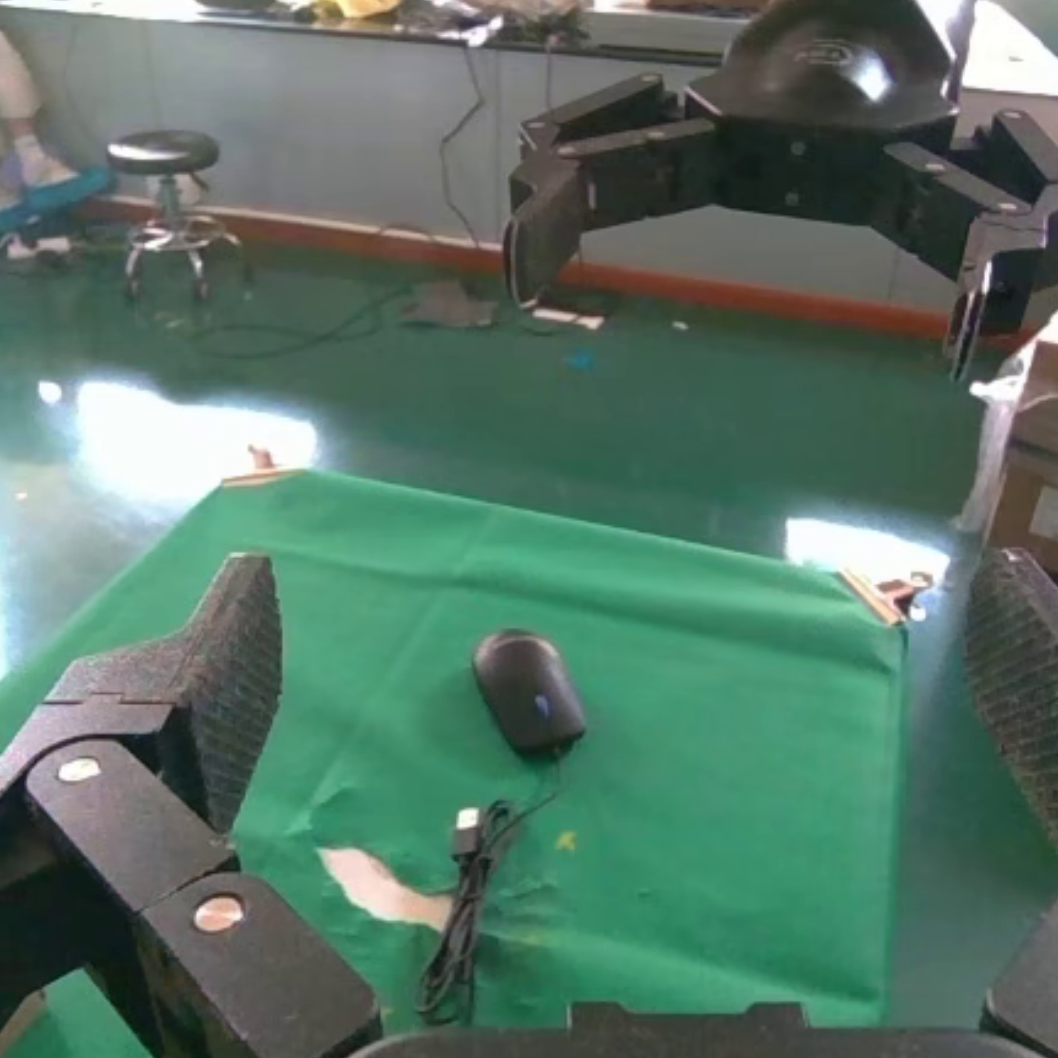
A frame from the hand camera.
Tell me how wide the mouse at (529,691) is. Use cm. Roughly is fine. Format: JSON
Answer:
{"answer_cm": 6}
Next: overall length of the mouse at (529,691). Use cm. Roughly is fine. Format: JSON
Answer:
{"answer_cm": 9}
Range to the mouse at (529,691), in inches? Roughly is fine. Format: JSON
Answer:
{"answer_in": 28}
